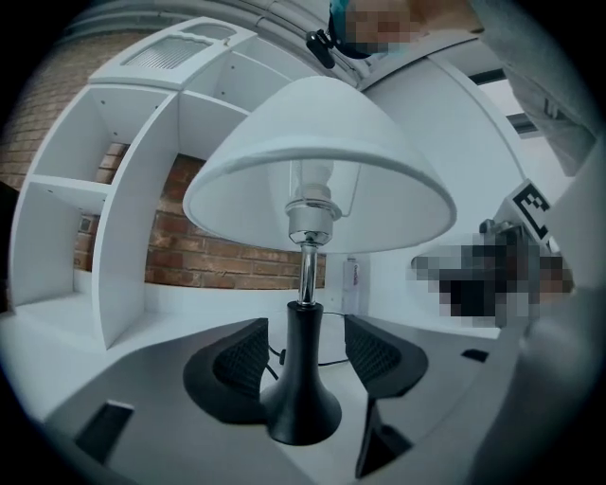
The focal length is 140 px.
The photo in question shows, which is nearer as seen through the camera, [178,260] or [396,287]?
[178,260]

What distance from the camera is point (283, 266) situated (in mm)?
616

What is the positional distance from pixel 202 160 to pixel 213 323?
57.4 cm

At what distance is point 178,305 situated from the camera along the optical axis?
309 mm

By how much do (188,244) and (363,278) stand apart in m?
0.64

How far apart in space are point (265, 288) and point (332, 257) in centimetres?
33.3

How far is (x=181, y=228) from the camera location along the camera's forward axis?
1.275 ft

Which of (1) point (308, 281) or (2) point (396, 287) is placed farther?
(2) point (396, 287)

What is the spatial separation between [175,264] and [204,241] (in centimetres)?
12.4

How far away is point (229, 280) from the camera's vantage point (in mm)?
474

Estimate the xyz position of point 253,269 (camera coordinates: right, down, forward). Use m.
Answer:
(-0.198, 0.100, 0.533)

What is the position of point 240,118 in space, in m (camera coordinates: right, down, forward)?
(-0.151, -0.298, 0.260)

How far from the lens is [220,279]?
17.88 inches

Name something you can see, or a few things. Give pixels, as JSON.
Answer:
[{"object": "lamp", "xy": [312, 180]}]

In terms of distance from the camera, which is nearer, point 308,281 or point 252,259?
point 308,281

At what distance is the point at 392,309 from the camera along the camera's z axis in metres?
0.43

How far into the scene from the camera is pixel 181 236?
38.7 centimetres

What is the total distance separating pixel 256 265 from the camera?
21.37 inches
